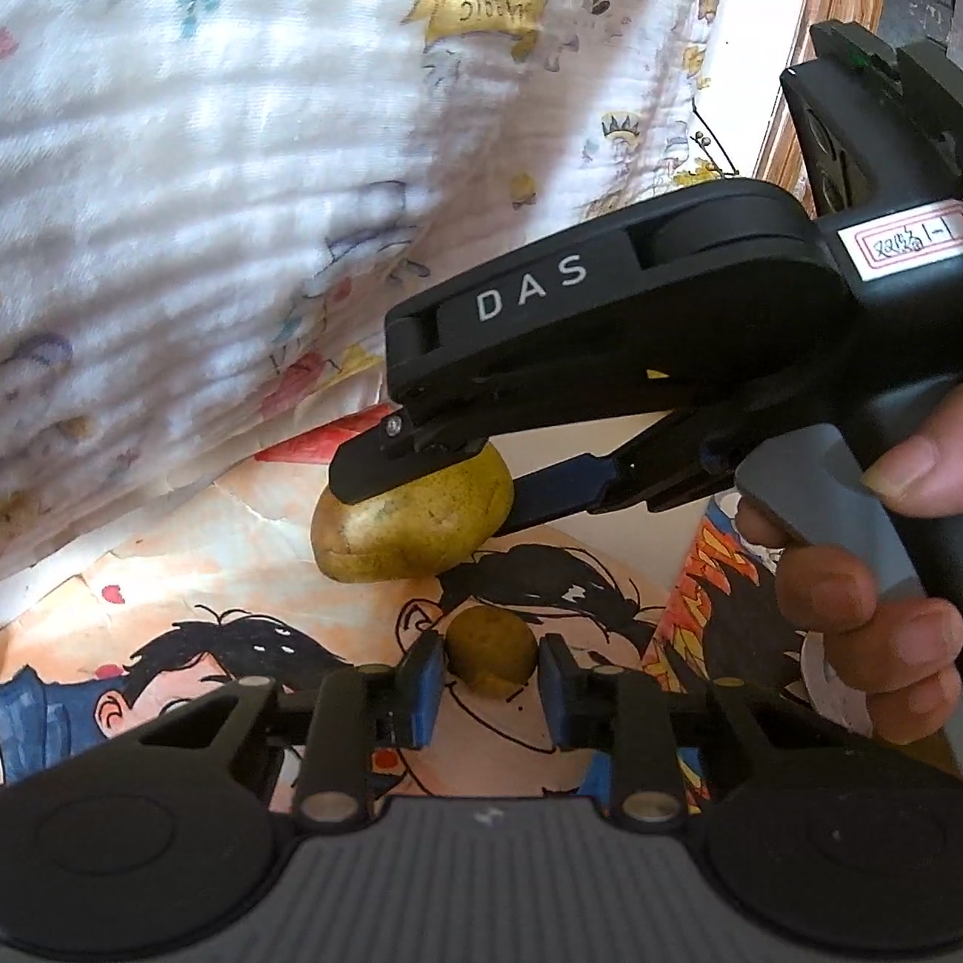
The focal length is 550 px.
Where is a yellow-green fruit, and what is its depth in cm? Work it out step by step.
Position in the image: (430, 523)
Opposite edges: (313, 550), (513, 495)
Apparent size = sqrt((513 - 313)^2 + (550 - 495)^2) = 207 px
Actual size ≈ 6.8 cm
Depth = focal length * actual size / apparent size = 550 * 6.8 / 207 = 18.1 cm
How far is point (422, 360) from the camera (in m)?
0.10
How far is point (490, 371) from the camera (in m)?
0.10
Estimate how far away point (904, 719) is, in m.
0.09
